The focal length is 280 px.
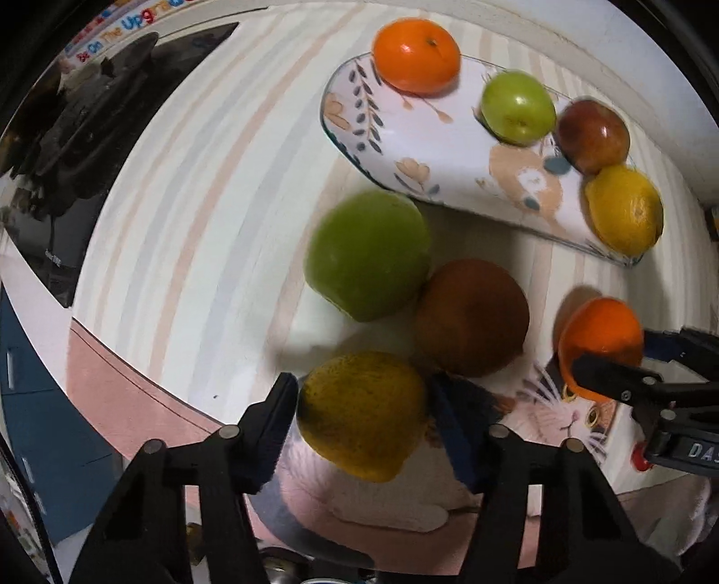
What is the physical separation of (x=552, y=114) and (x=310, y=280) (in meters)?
0.182

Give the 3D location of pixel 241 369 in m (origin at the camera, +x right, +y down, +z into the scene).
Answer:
(-0.070, 0.037, 0.147)

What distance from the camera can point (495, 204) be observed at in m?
0.140

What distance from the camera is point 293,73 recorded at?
0.170 metres

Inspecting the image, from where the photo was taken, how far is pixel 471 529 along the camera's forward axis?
0.133 m

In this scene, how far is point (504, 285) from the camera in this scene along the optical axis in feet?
0.350

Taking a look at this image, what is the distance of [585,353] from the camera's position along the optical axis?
11.0 centimetres

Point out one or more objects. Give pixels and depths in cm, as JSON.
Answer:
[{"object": "yellow citrus", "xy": [361, 415], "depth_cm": 9.3}]

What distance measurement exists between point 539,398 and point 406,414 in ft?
0.356

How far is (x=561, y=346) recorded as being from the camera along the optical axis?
0.129m

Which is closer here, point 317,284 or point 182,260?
point 317,284

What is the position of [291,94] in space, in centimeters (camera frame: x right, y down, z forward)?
(-5.6, -16.8, 16.7)

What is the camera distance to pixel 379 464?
93mm

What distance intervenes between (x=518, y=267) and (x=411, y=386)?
0.352ft

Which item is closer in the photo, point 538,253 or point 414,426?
point 414,426

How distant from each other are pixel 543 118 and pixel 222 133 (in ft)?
0.750

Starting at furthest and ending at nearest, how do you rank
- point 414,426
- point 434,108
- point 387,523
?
point 434,108 > point 387,523 > point 414,426

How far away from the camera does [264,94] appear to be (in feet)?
0.551
